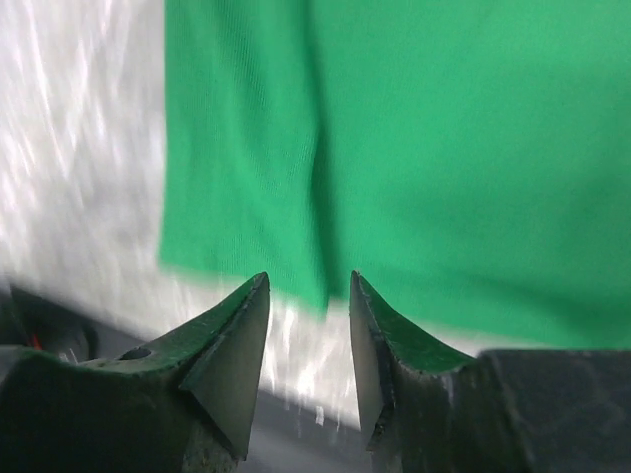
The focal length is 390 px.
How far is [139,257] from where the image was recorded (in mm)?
306

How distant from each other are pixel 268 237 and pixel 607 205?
17.9 cm

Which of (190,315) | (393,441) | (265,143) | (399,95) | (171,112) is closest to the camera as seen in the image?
(393,441)

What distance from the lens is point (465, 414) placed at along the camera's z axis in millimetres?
38

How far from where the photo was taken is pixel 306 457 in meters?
0.281

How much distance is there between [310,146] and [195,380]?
176mm

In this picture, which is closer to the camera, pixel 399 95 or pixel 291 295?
pixel 399 95

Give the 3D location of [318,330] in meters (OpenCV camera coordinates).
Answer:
(0.002, 0.061, 0.255)

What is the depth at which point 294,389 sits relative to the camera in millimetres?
274

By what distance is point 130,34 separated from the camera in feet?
0.860

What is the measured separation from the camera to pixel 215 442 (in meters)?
0.081

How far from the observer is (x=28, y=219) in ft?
1.154

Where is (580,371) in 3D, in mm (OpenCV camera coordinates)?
(22, 11, 32)

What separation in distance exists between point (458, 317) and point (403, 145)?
3.84 inches

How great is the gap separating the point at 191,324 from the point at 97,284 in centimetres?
28.2

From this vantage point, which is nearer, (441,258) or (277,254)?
(441,258)

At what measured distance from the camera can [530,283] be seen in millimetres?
193

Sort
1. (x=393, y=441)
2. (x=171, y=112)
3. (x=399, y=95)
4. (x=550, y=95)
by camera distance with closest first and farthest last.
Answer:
(x=393, y=441) → (x=550, y=95) → (x=399, y=95) → (x=171, y=112)

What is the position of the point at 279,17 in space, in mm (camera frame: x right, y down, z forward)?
(-20, -119, 213)

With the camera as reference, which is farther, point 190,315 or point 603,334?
point 190,315

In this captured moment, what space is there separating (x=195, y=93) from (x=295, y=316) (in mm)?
157

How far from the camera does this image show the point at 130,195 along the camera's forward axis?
295mm

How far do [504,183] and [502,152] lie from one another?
0.015 metres
